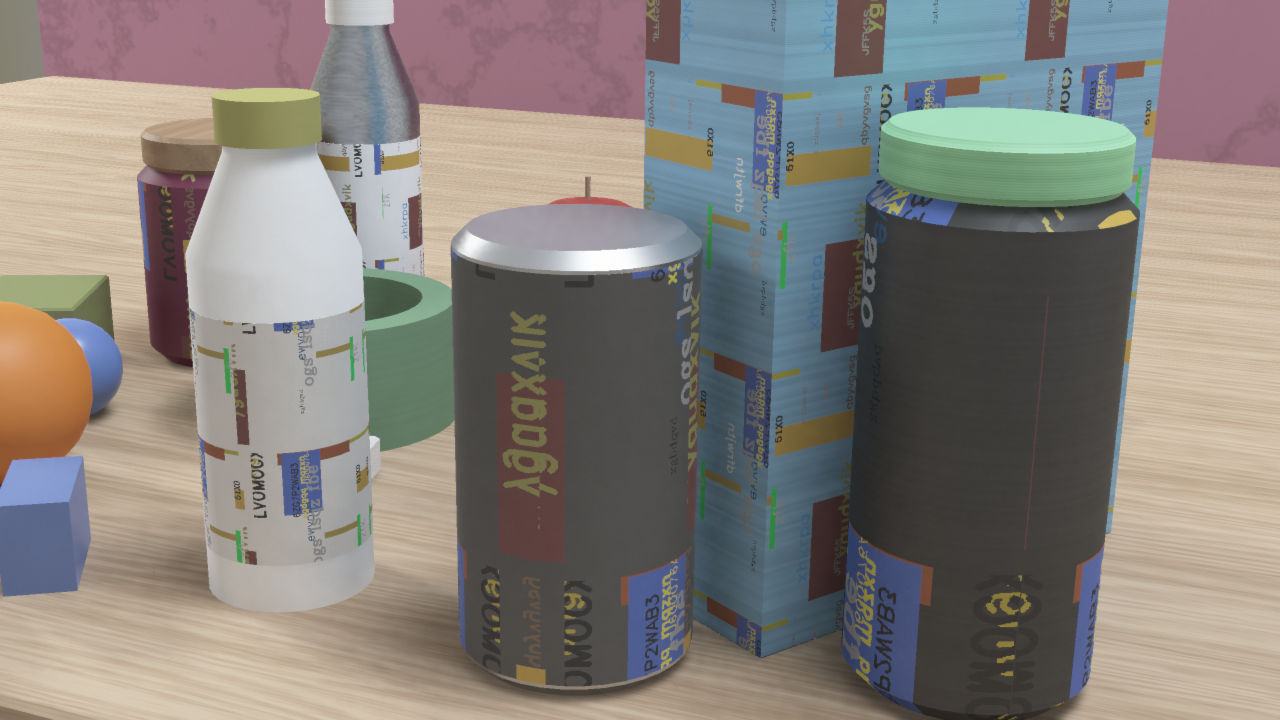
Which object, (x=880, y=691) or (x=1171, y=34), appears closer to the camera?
(x=880, y=691)

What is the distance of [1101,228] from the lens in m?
0.376

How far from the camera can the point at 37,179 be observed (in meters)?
1.109

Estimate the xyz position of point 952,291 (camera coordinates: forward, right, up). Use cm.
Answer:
(38.0, 7.4, 1.6)

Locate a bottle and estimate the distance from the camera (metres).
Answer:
(279, 364), 0.450 metres

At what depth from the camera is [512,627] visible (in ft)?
1.380

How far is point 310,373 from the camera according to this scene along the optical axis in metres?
0.454

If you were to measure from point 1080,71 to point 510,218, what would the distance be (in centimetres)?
17.6

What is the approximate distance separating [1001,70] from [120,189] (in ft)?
2.553

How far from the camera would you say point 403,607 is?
1.562 ft

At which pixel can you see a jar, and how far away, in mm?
(987, 407), 384 mm

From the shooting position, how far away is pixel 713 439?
44.8 centimetres

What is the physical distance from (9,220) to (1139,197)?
0.728 m

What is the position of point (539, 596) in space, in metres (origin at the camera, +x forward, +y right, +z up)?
(0.415, -0.026, -0.062)

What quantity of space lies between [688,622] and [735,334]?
0.081 metres

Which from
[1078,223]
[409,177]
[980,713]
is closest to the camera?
[1078,223]

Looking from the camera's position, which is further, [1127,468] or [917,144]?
[1127,468]

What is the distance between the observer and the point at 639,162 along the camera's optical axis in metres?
1.205

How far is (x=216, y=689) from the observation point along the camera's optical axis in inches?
16.83
